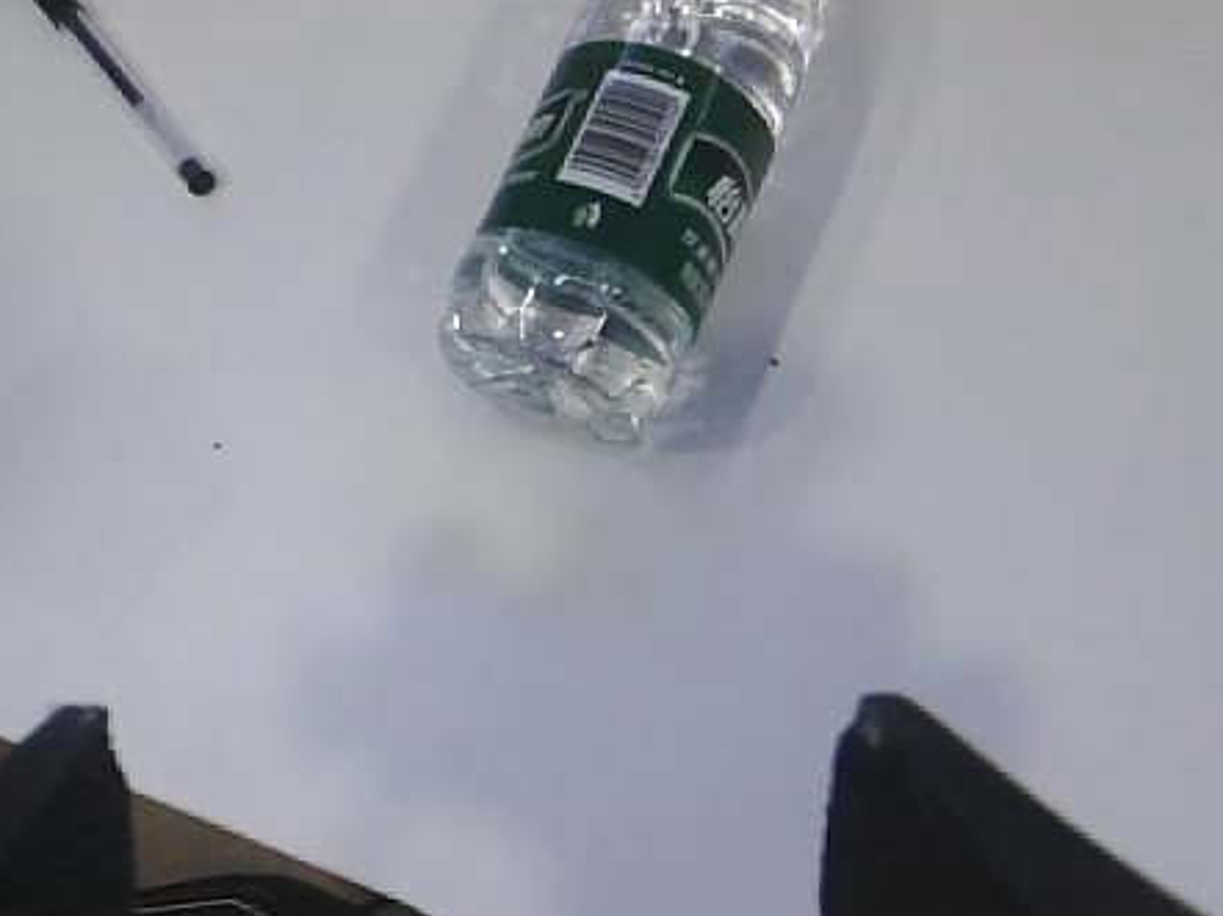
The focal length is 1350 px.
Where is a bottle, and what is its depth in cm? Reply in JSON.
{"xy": [657, 150], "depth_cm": 31.6}
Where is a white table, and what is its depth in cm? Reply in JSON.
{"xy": [1030, 455], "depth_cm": 33.1}
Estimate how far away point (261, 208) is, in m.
0.404
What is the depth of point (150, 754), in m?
0.354
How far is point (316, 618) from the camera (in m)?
0.357
